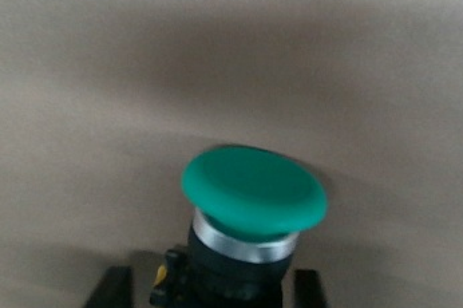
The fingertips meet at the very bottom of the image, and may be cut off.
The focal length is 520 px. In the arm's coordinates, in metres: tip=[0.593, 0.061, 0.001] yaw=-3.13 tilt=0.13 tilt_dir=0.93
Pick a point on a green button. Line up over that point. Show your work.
Green button: at (254, 186)
Spot straight below the gripper: (215, 299)
Error right in the image ≈ 0.013 m
Error up in the image ≈ 0.043 m
Image right, in the arm's axes = (cos(yaw), sin(yaw)) = (cos(-3.13), sin(-3.13)) = (-1.000, -0.012)
Image up, in the arm's axes = (-sin(yaw), cos(yaw)) = (0.012, -1.000)
Move = error right * image right + error up * image up = 0.013 * (-1.000, -0.012) + 0.043 * (0.012, -1.000) = (-0.012, -0.043) m
Goal = tip + move = (0.593, 0.061) + (-0.012, -0.043) = (0.581, 0.018) m
Distance to move = sqrt((-0.012)^2 + (-0.043)^2) = 0.045 m
Lined up to begin with (within 0.02 m)? 0.045 >= 0.02, so no
